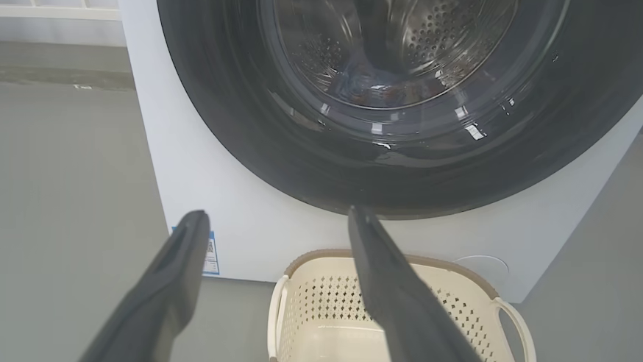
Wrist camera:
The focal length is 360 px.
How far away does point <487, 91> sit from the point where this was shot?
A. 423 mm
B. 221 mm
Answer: A
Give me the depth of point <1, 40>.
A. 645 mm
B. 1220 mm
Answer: B
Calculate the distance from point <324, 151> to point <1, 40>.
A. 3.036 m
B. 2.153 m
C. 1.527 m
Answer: C
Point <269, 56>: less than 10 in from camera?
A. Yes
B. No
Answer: B
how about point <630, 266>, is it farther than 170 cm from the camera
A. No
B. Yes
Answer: A
